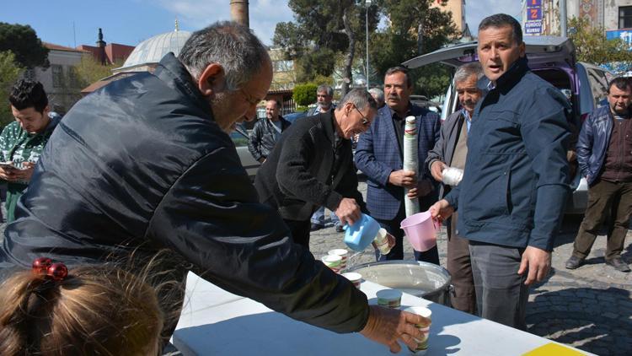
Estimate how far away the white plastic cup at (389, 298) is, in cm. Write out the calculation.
Endpoints: (376, 295), (402, 295)
Actual size ≈ 10.3 cm
Apparent size = 402 − 376 = 26 px
Focal length ≈ 490 px
Distance from the camera = focal length × actual size ÷ apparent size = 490 × 10.3 ÷ 26 = 194.1 cm
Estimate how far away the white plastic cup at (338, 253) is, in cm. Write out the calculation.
Endpoints: (327, 253), (349, 253)
Actual size ≈ 11.1 cm
Apparent size = 349 − 327 = 22 px
Distance from the camera = focal length × actual size ÷ apparent size = 490 × 11.1 ÷ 22 = 247.2 cm
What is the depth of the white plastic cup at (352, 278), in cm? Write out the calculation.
Endpoints: (342, 273), (359, 288)
Actual size ≈ 9.9 cm
Apparent size = √((359 − 342)² + (288 − 273)²) = 23 px
Distance from the camera = focal length × actual size ÷ apparent size = 490 × 9.9 ÷ 23 = 210.9 cm
